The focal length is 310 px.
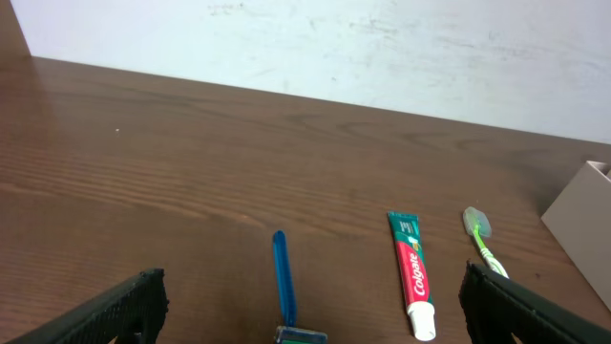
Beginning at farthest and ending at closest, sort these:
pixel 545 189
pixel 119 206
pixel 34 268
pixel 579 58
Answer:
1. pixel 579 58
2. pixel 545 189
3. pixel 119 206
4. pixel 34 268

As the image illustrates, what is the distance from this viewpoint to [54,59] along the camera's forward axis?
58.1 cm

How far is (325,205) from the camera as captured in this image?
360 millimetres

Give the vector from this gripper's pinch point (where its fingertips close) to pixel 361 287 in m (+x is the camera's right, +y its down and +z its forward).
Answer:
(0.049, 0.069, 0.184)

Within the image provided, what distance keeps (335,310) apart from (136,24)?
56.2 cm

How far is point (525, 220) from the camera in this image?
389 millimetres

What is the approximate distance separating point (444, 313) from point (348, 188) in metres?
0.174

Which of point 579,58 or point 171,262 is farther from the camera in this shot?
point 579,58

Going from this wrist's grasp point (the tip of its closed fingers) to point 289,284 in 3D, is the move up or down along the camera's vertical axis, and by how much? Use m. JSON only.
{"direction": "down", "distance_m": 0.063}

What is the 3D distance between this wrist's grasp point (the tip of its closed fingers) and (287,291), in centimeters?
18.1

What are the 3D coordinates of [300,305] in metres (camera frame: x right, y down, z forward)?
(-0.006, 0.110, 0.258)

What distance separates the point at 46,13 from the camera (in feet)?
1.747

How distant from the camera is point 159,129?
0.441 metres

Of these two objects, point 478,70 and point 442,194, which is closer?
point 442,194

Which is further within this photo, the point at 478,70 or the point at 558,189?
the point at 478,70

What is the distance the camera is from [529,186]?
455 millimetres

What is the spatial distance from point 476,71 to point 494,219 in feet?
0.976

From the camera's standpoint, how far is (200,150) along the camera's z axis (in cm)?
41.4

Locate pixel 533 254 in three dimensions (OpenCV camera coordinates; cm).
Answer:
(25.1, 9.1, 34.2)

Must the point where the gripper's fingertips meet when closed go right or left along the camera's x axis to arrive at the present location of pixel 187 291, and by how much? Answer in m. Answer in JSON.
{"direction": "left", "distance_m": 0.098}

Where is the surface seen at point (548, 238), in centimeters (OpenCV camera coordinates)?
(28.9, 7.9, 36.8)

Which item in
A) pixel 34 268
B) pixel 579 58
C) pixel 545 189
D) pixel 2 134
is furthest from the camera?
pixel 579 58

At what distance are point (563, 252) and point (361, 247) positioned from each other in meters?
0.240

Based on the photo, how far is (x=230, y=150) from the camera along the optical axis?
0.424m

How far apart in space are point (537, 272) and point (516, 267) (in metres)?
0.023

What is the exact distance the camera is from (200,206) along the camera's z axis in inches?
13.06

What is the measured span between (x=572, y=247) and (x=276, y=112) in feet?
1.437
